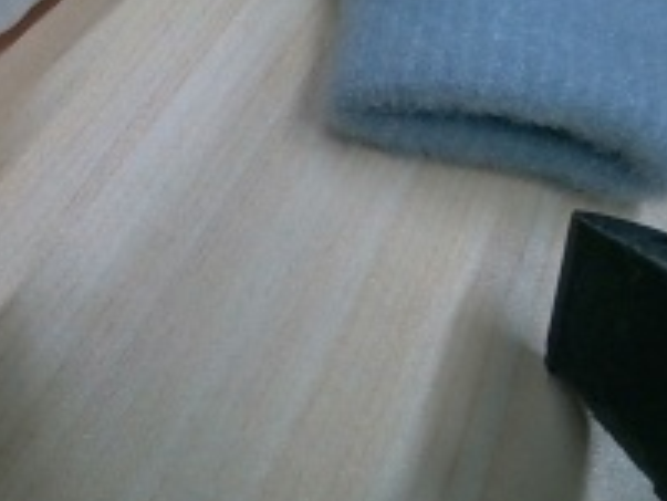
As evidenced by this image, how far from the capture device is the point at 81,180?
0.11 meters

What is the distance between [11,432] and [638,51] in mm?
105

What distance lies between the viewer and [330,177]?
0.12 meters

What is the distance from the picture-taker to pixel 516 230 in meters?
0.12

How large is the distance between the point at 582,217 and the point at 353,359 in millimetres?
36

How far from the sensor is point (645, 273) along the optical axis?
0.08 m

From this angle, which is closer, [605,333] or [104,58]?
[605,333]

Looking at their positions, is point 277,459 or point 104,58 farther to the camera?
point 104,58

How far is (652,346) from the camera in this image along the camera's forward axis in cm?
8.0

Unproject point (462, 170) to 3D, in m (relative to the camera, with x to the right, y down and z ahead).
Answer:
(0.020, -0.013, 0.121)

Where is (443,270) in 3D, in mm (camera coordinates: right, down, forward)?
(16, 3, 113)

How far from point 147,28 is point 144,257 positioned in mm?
45

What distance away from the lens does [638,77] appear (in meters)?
0.11

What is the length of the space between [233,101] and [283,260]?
3.0cm

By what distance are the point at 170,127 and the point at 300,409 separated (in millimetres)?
50

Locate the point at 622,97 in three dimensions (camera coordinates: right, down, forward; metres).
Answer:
(0.040, -0.022, 0.108)

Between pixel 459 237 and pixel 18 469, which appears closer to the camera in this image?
pixel 18 469

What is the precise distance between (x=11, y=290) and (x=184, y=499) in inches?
1.53

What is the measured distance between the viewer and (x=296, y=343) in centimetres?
10.5

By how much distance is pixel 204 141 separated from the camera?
0.12 metres

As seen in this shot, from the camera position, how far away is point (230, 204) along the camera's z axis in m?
0.11
